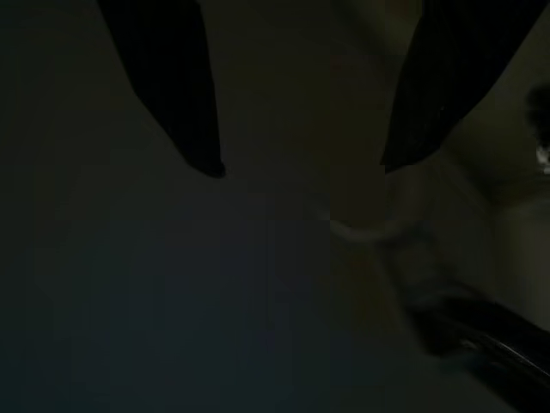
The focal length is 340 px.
Distance from camera: which is greater, the point at (160,382) or the point at (473,180)?
A: the point at (160,382) B: the point at (473,180)
Answer: B
Distance from camera: which is greater, the point at (213,353) or the point at (438,47)?
A: the point at (438,47) B: the point at (213,353)
Answer: B
Distance from camera: which is greater, the point at (502,144) or the point at (421,134)?
A: the point at (502,144) B: the point at (421,134)
Answer: A
distance from camera to the point at (537,111)?
A: 14 inches B: 139 inches C: 31 inches D: 65 inches
Answer: C
Any idea how far the point at (438,47) is from the point at (213,353)?
A: 6 inches B: 10 inches
Answer: B
